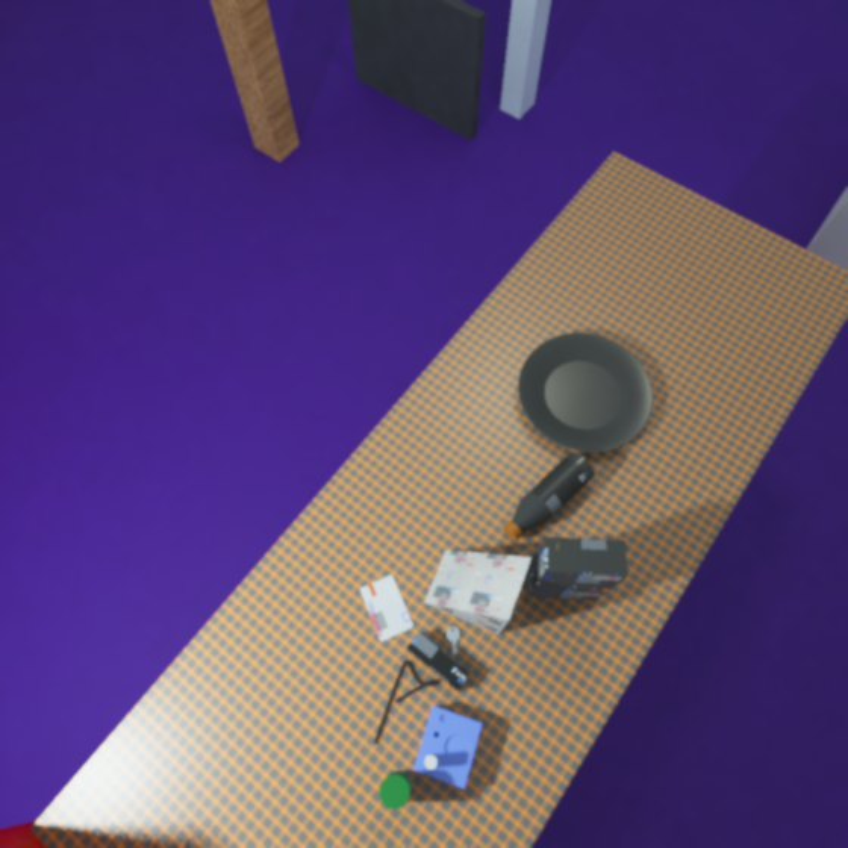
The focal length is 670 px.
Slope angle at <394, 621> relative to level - 0°
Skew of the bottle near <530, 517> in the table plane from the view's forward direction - 49°
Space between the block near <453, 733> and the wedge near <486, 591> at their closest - 126 mm
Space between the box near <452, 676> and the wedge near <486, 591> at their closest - 45 mm
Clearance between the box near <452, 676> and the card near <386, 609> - 14 mm
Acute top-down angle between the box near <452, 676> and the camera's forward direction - 50°
